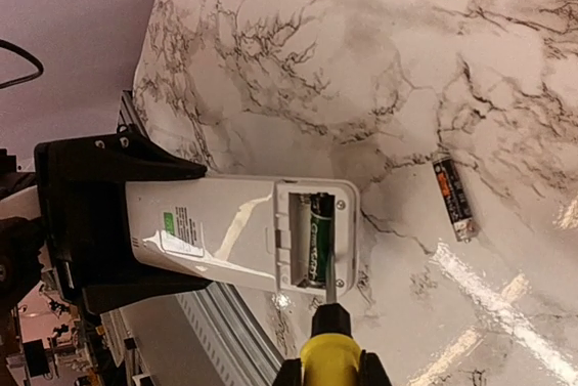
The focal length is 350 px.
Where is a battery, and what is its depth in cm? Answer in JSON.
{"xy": [457, 206], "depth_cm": 15.1}
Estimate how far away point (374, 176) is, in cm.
19.3
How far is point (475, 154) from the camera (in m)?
0.15
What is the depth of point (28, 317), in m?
2.59
